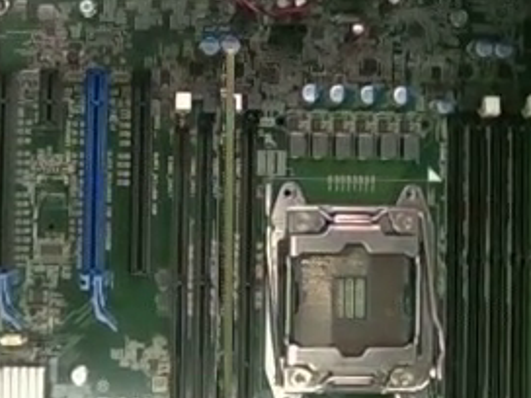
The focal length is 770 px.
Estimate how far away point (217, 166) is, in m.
0.35
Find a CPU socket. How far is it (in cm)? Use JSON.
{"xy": [352, 295], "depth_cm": 34.7}
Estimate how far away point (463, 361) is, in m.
0.35
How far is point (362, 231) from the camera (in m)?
0.35
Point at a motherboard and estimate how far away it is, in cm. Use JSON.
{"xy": [143, 199], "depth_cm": 34.4}
